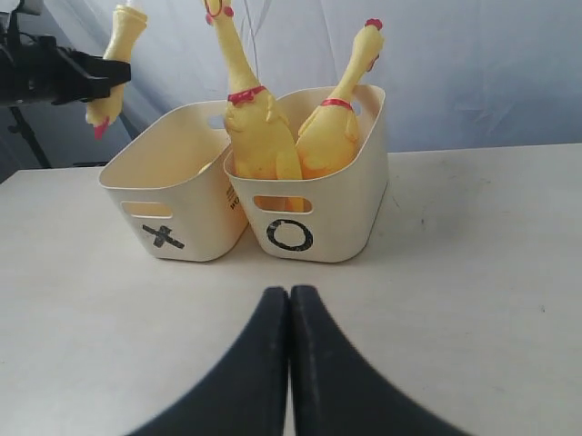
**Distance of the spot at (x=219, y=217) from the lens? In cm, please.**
60.6

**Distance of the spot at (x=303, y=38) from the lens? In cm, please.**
81.7

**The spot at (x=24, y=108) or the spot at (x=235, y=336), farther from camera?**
spot at (x=24, y=108)

